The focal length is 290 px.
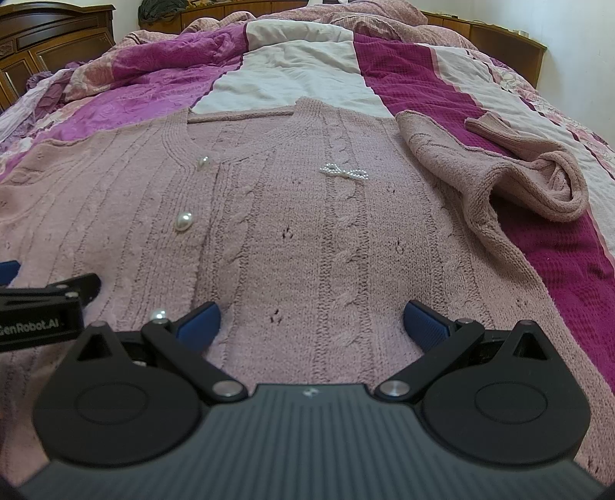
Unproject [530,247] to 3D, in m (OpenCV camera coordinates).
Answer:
(0.155, 0.006, 0.160)

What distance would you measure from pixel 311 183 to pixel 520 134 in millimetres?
347

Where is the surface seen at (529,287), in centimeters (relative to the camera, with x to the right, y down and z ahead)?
(11.7, 2.6, 12.0)

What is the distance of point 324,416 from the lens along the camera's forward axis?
1.89 inches

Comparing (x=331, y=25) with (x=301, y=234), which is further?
(x=331, y=25)

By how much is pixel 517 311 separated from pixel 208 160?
23.6cm

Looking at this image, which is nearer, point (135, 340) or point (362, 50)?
point (135, 340)

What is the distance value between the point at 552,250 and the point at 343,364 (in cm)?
18.4

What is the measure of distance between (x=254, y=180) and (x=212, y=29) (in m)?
1.129

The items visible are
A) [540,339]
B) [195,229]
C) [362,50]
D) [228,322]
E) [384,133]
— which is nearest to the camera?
[540,339]

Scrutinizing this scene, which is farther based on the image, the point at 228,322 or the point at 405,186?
the point at 405,186

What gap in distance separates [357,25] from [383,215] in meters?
0.754

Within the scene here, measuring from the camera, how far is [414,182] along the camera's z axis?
8.10 inches

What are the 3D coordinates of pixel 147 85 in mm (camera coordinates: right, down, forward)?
(-402, -374, 538)

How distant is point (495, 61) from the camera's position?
0.727m

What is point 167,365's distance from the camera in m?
0.065

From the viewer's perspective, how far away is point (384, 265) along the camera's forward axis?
147mm

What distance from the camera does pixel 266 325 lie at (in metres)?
0.122

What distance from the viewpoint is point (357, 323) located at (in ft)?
0.396

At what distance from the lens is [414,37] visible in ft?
2.255

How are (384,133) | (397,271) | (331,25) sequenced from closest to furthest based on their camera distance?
(397,271) → (384,133) → (331,25)

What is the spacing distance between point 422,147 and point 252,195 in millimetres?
142

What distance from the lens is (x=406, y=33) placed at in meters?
0.674
